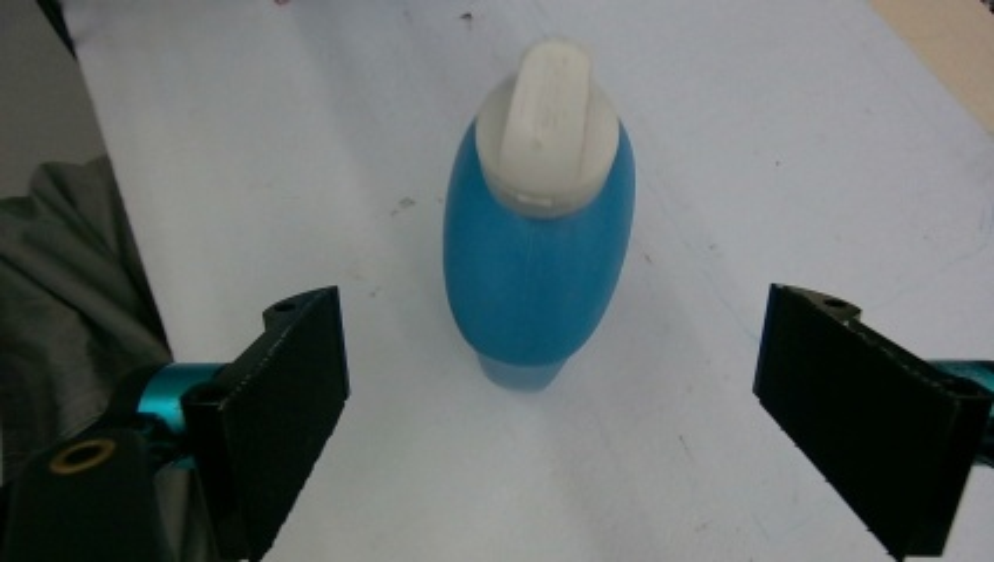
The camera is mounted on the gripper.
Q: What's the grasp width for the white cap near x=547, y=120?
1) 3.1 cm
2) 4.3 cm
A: 1) 3.1 cm
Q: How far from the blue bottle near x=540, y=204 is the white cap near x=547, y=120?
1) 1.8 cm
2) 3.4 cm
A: 1) 1.8 cm
